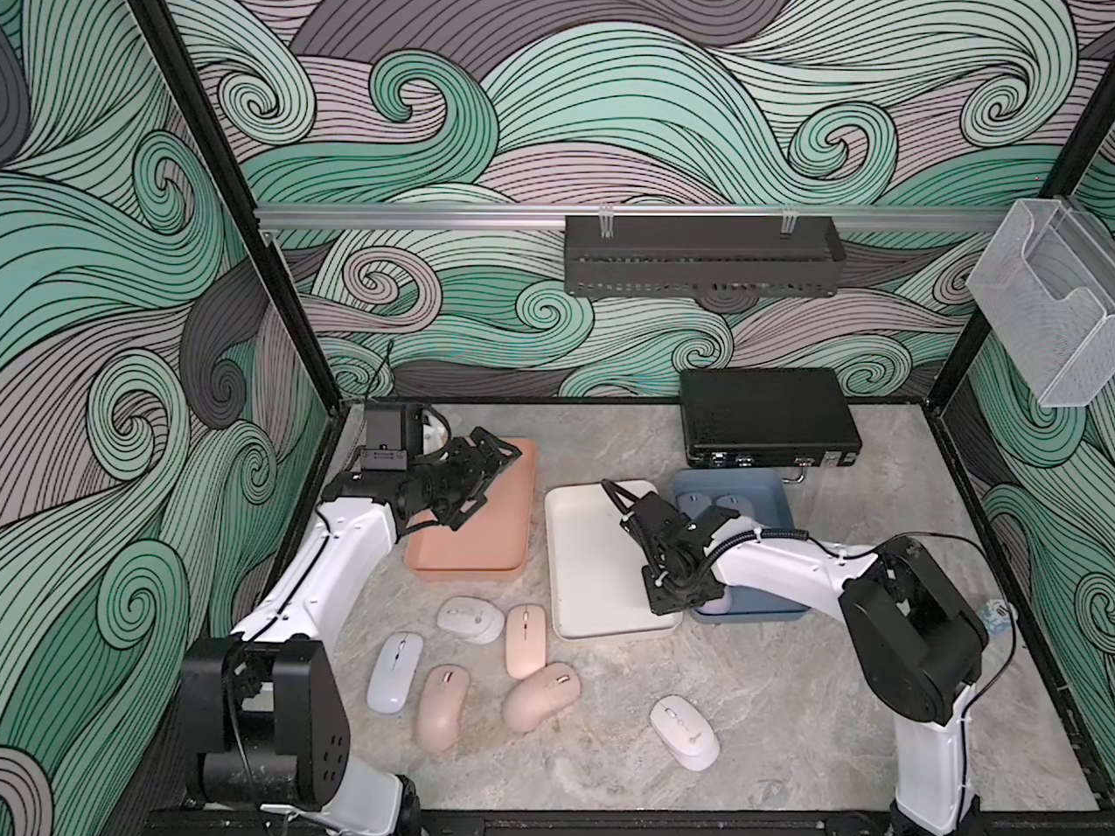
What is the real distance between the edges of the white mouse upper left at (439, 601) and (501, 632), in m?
0.110
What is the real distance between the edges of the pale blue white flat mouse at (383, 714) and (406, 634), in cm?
10.6
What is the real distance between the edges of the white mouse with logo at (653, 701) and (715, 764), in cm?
10.7
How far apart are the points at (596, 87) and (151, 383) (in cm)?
68.8
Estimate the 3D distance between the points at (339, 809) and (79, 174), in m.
0.707
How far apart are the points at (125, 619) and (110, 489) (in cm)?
15.6
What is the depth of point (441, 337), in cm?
116.7
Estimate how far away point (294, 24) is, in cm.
79.8
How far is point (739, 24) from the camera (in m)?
0.798
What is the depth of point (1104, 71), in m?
0.826
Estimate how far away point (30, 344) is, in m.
0.622
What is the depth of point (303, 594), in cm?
49.2
